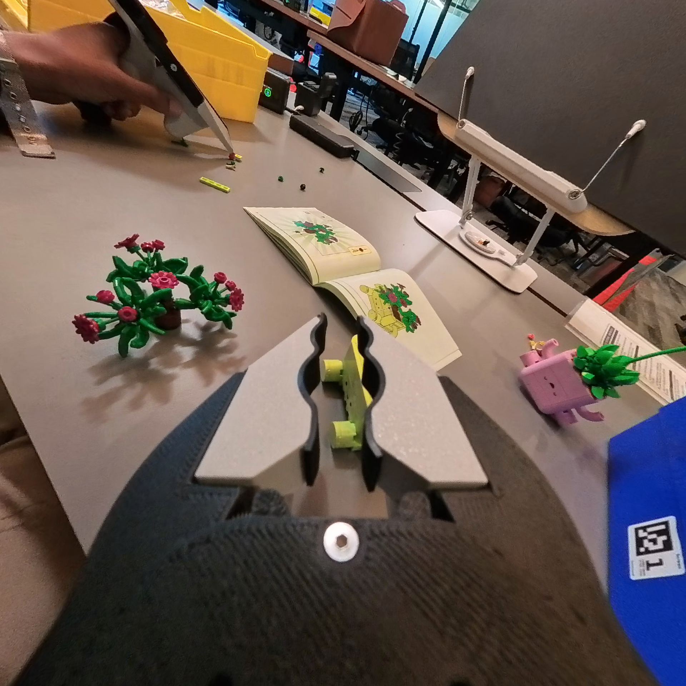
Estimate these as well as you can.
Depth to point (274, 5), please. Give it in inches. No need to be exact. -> 73 inches
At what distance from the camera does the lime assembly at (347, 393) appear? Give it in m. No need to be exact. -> 0.19 metres
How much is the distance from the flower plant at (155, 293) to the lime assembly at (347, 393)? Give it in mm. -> 128 millimetres
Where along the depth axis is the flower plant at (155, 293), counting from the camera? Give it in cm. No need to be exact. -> 16 centimetres
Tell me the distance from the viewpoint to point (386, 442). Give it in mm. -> 72 millimetres
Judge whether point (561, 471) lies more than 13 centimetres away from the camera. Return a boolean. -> true
